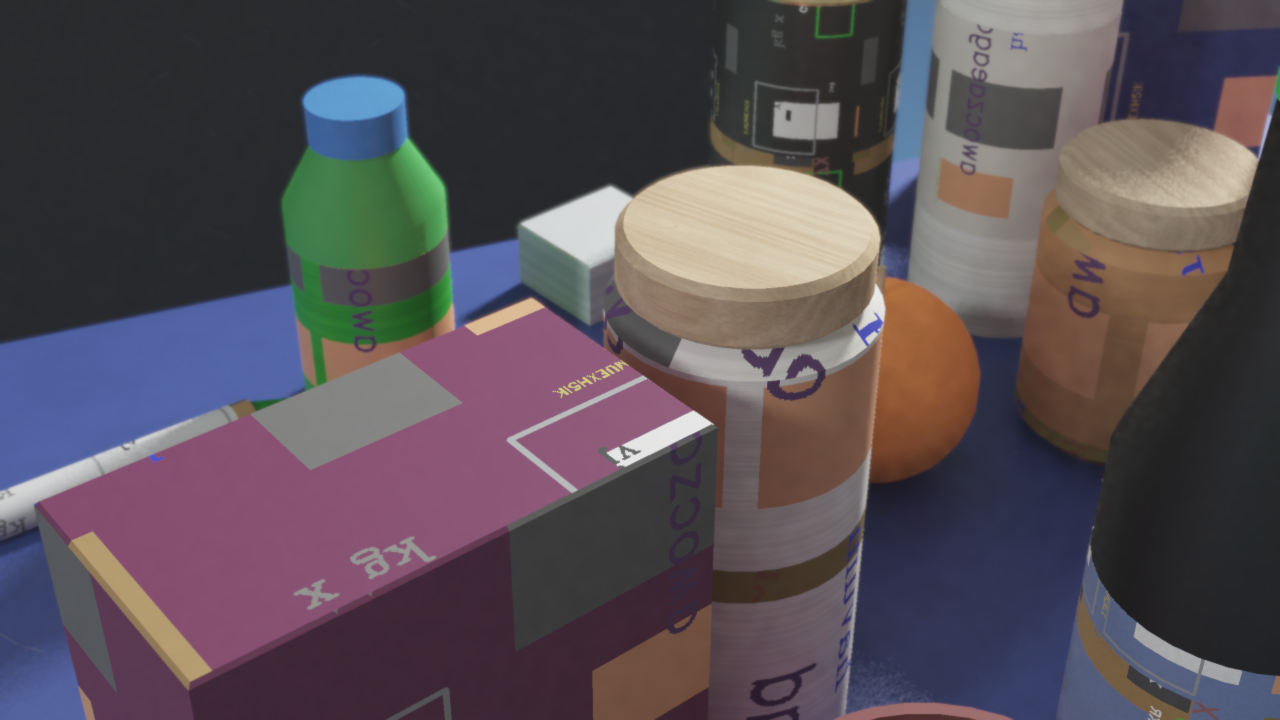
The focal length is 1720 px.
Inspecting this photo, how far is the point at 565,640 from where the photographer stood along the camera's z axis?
1.044ft

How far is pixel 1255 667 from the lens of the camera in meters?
0.309

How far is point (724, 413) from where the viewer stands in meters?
0.364

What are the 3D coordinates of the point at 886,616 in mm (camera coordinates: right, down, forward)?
(70, 73, 491)

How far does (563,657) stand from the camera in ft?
1.050

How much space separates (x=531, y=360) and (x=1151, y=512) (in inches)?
4.70

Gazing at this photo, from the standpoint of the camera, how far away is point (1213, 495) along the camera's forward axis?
11.81 inches

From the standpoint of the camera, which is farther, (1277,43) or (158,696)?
(1277,43)

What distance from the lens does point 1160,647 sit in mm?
318

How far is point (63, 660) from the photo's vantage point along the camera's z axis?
1.558 feet

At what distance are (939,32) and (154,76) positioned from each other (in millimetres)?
529

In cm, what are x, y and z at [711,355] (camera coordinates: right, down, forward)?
(1.5, -0.1, 36.1)

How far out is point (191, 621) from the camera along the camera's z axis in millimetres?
274

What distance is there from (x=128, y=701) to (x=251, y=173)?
0.739 metres

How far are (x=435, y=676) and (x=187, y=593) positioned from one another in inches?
1.80

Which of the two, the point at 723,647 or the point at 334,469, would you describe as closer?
the point at 334,469

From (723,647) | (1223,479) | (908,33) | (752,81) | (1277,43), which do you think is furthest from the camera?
(908,33)
